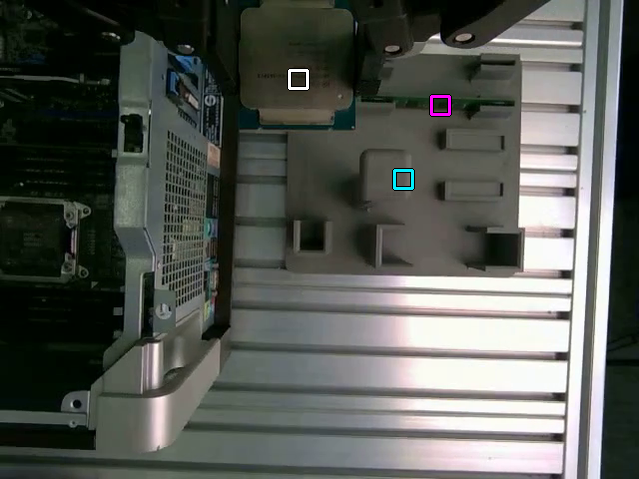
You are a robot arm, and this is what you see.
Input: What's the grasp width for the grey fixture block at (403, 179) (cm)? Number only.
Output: 3.0
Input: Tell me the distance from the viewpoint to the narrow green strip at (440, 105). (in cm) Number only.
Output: 36.0
